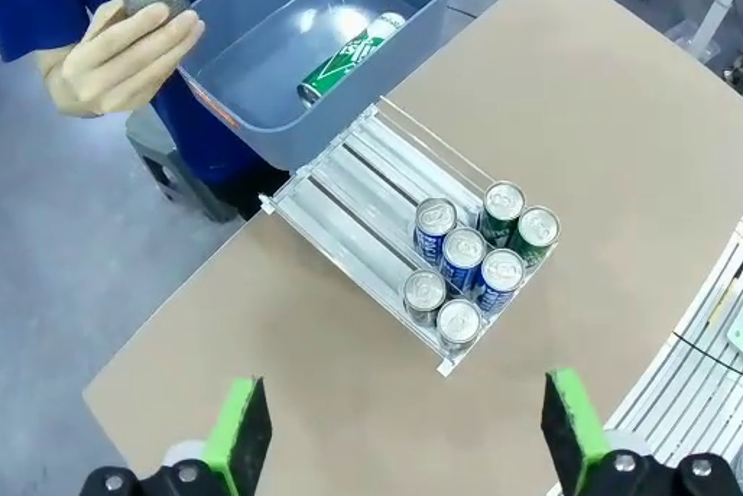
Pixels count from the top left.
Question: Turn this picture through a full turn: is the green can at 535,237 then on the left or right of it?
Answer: right

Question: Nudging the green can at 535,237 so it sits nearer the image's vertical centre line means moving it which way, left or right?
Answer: left

